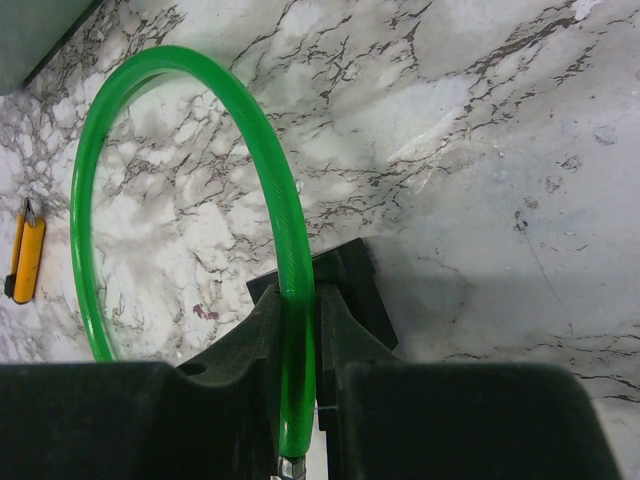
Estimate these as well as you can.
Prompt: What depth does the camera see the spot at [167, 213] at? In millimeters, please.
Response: 251 millimetres

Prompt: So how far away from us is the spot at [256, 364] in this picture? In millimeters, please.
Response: 77 millimetres

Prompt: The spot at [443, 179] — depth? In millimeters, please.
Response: 145 millimetres

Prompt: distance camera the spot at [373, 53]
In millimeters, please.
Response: 152 millimetres

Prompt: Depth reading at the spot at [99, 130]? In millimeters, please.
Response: 272 millimetres

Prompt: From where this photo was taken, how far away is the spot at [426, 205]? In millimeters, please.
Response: 150 millimetres

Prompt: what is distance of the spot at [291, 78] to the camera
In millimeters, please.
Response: 177 millimetres

